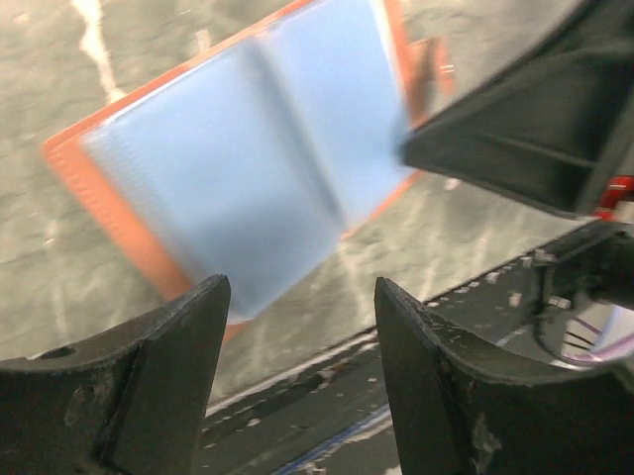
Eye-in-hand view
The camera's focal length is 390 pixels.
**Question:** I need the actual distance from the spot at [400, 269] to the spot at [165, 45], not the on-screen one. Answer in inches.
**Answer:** 6 in

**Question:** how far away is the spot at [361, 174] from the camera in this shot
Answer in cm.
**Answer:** 19 cm

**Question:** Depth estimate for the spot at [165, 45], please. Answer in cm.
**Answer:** 14 cm

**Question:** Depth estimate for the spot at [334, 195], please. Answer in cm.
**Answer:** 18 cm

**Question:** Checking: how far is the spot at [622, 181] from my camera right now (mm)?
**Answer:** 143 mm

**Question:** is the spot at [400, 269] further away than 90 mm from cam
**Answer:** yes

